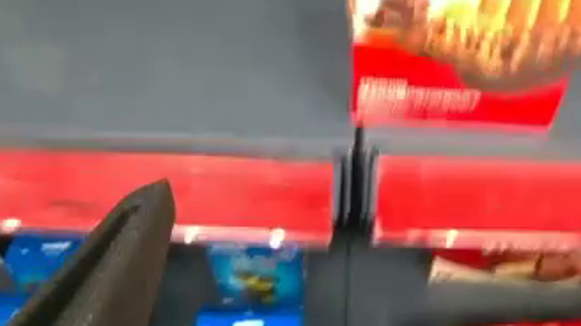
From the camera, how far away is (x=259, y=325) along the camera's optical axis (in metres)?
0.503

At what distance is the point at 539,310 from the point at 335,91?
17.60 inches

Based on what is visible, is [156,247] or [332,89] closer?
[156,247]

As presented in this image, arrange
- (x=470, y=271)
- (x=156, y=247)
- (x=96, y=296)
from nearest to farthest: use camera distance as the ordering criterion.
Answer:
(x=96, y=296)
(x=156, y=247)
(x=470, y=271)

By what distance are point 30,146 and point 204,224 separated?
0.095 m

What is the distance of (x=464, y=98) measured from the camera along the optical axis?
0.833ft

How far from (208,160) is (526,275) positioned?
483 mm

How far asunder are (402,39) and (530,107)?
69mm

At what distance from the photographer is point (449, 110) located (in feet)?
0.856

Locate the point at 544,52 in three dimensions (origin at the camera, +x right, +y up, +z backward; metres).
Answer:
(0.105, 0.046, -0.232)

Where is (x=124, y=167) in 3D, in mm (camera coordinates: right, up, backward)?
(-78, -3, -286)

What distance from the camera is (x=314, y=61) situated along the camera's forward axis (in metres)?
0.327

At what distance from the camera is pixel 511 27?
0.742ft

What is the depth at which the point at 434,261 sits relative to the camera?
63.3 cm

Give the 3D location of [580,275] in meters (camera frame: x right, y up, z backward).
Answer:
(0.332, -0.129, -0.621)

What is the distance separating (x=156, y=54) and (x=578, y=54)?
0.220m

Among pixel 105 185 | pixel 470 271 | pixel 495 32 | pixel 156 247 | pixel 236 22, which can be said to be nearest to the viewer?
pixel 156 247

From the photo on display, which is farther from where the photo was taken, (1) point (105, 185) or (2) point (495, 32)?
(1) point (105, 185)

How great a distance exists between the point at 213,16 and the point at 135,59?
0.178 ft

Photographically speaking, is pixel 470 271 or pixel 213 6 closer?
pixel 213 6

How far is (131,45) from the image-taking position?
1.125 feet

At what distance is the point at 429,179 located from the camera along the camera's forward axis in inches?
10.19

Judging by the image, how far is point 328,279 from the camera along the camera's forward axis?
659 mm
